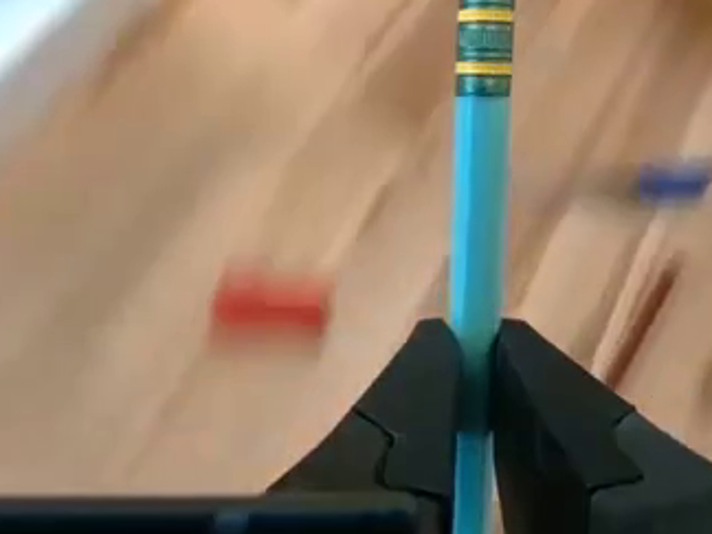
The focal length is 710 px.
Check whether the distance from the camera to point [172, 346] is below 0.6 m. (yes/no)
Yes
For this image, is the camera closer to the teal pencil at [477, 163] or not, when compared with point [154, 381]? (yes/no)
Yes
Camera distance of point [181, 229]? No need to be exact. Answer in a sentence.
By my estimate, point [181, 229] is 0.33 m from the camera.
